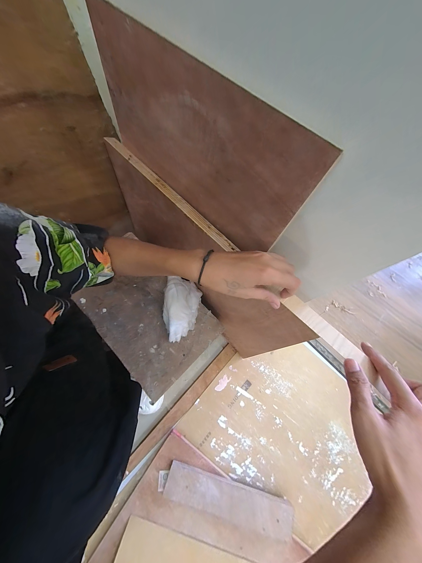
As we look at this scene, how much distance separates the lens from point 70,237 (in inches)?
9.30

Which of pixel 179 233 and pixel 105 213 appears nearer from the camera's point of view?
pixel 179 233

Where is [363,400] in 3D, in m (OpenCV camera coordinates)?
(0.156, 0.121, 0.187)

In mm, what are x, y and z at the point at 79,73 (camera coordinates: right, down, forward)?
(-225, -357, 314)

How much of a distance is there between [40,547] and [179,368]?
0.925ft

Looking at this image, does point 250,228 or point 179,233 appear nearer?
point 250,228

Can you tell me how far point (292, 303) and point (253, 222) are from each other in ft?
0.427

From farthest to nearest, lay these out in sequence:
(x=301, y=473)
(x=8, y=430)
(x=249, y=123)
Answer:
(x=301, y=473)
(x=8, y=430)
(x=249, y=123)

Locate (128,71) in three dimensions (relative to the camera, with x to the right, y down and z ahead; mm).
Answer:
(-113, -290, 253)

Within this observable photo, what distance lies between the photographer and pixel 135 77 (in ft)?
0.830

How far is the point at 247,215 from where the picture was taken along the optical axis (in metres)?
0.263

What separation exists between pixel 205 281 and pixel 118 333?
330 mm

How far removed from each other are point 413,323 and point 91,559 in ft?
3.793

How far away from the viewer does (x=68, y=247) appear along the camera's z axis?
0.229 meters

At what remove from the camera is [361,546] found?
138 millimetres

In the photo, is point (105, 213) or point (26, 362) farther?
point (105, 213)

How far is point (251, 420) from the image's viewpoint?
53.9cm

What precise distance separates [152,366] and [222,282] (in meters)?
0.316

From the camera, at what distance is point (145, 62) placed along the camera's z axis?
0.225 m

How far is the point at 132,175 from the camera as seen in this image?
39.6 centimetres

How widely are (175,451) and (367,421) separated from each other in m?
0.504

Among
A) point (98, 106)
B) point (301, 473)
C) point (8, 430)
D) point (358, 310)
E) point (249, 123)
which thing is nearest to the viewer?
point (249, 123)

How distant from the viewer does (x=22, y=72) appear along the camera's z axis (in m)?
0.279
